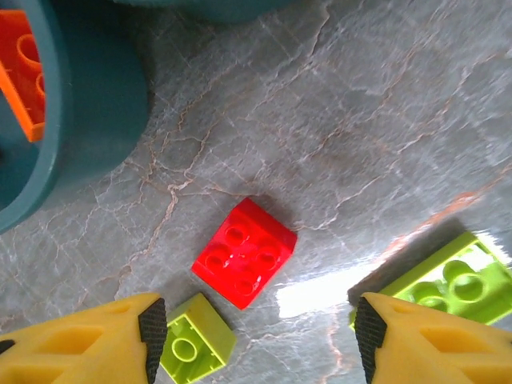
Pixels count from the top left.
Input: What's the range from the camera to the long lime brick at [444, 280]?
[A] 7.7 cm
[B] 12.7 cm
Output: [B]
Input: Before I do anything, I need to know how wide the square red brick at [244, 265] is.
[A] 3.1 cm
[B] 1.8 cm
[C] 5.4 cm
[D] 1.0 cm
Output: [A]
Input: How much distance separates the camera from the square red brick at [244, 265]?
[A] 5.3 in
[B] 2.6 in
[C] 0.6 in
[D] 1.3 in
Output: [A]
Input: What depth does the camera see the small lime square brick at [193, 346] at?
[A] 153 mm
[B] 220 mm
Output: [A]
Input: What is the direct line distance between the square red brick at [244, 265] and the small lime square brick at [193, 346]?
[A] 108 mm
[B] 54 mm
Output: [B]
